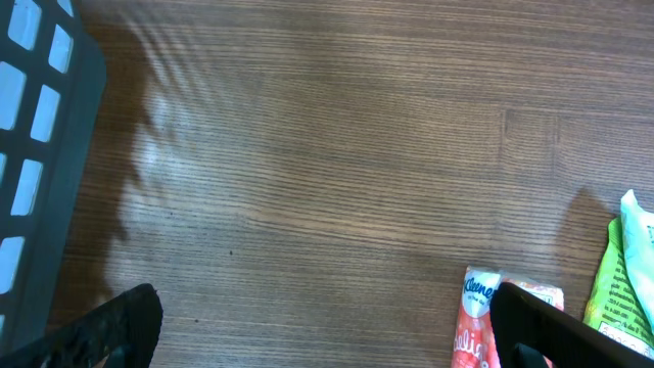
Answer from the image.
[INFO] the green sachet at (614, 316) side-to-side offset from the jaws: 17 centimetres right.
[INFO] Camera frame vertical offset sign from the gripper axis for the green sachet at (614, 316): Down.
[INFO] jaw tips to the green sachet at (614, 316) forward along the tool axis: 7 centimetres.
